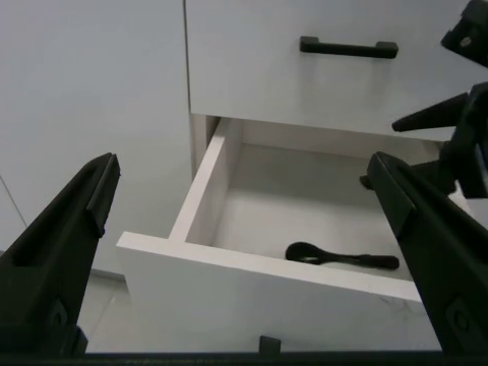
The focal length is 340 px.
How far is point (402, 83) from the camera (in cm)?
38.8
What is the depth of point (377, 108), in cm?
41.1
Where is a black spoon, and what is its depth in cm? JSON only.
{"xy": [302, 252], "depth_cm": 47.8}
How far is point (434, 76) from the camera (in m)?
0.38
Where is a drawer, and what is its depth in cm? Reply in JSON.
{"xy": [259, 81], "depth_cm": 41.8}
